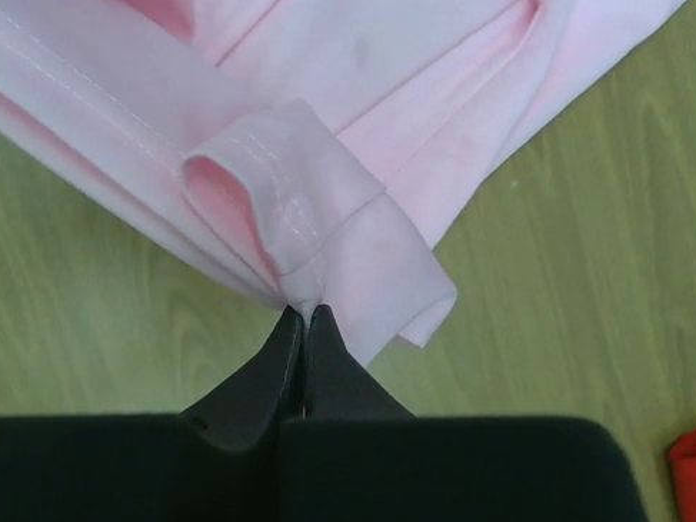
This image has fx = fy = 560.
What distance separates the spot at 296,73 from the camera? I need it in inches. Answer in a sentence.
The spot at 296,73 is at a depth of 10.5 in.
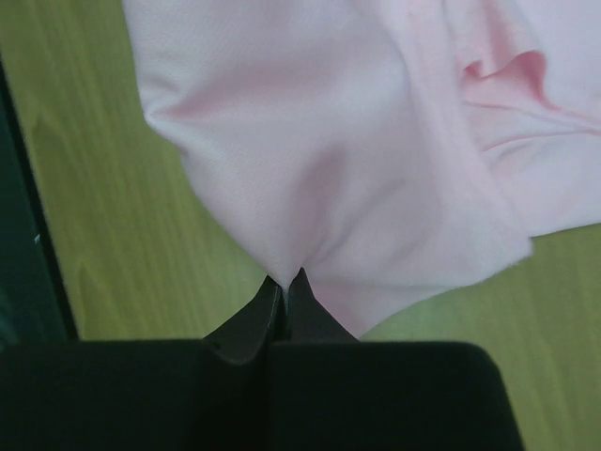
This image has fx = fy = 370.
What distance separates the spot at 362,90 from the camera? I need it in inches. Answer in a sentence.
The spot at 362,90 is at a depth of 7.2 in.
